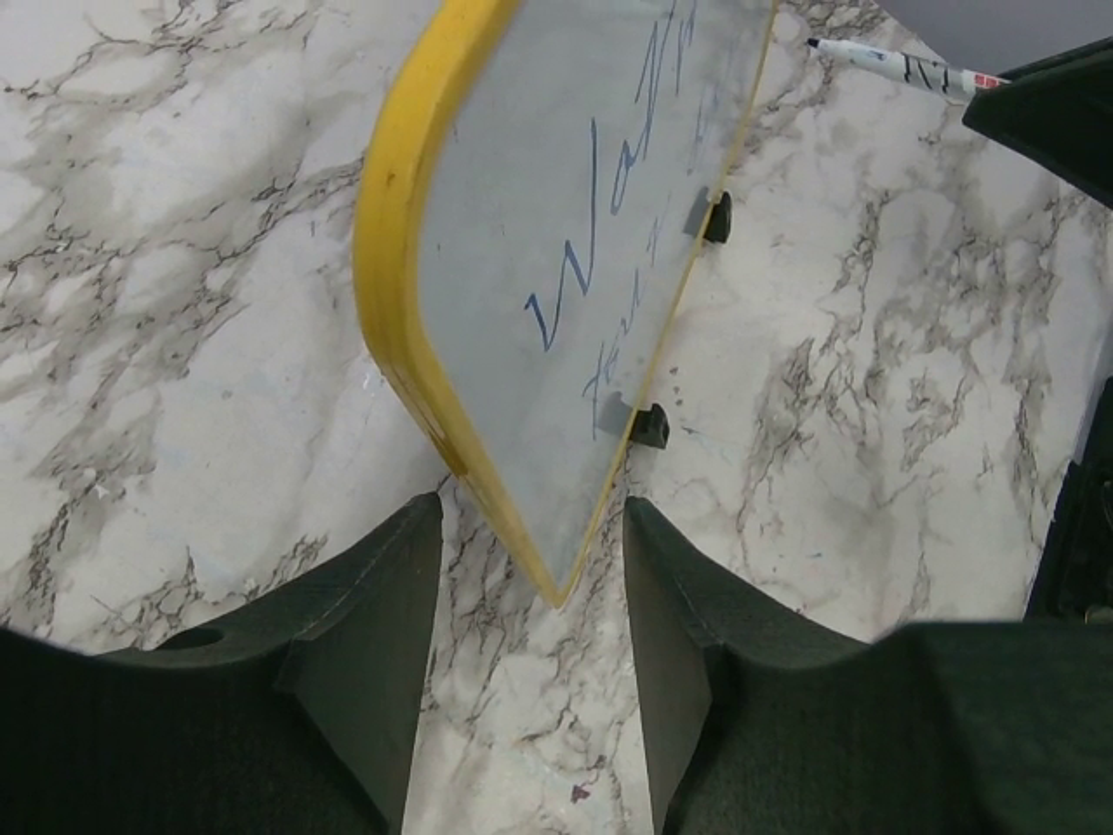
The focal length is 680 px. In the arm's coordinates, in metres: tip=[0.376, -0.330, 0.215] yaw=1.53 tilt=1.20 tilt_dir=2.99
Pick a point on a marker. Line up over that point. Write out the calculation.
Marker: at (952, 82)
Where the gripper would land: (514, 525)
Gap right in the image ≈ 0.163 m
Gap up in the image ≈ 0.175 m
Image right, in the arm's axes = (cos(yaw), sin(yaw)) = (cos(1.53), sin(1.53)) = (0.041, 0.999)
Image up, in the arm's axes = (-sin(yaw), cos(yaw)) = (-0.999, 0.041)
Move = gap right × image right + gap up × image up = 0.163 × (0.041, 0.999) + 0.175 × (-0.999, 0.041) = (-0.168, 0.170) m
Goal = tip + move = (0.376, -0.330) + (-0.168, 0.170) = (0.208, -0.160) m
Length of the move = √((-0.168)² + 0.170²) = 0.239 m
Lined up to begin with (within 0.02 m)? 0.239 ≥ 0.02, so no
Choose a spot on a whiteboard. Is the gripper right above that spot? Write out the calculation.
Whiteboard: at (559, 209)
Where the gripper would land: (514, 525)
Gap right in the image ≈ -0.004 m
Gap up in the image ≈ 0.053 m
Image right, in the arm's axes = (cos(yaw), sin(yaw)) = (cos(1.53), sin(1.53)) = (0.041, 0.999)
Image up, in the arm's axes = (-sin(yaw), cos(yaw)) = (-0.999, 0.041)
Move = gap right × image right + gap up × image up = -0.004 × (0.041, 0.999) + 0.053 × (-0.999, 0.041) = (-0.053, -0.002) m
Goal = tip + move = (0.376, -0.330) + (-0.053, -0.002) = (0.323, -0.332) m
Length of the move = √((-0.053)² + (-0.002)²) = 0.053 m
Lined up (within 0.02 m)? 0.053 ≥ 0.02, so no
